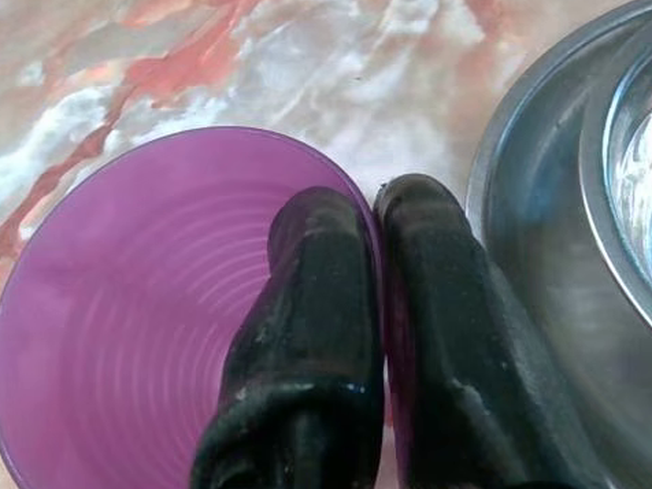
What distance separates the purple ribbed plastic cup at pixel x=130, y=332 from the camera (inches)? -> ~5.0 inches
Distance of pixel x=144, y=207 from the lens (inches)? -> ~4.8 inches
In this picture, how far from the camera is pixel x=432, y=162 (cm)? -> ~21.7 centimetres
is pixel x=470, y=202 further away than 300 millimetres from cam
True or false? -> False
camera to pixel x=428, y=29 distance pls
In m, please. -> ~0.262 metres
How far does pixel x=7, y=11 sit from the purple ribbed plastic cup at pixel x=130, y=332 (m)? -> ~0.333 metres
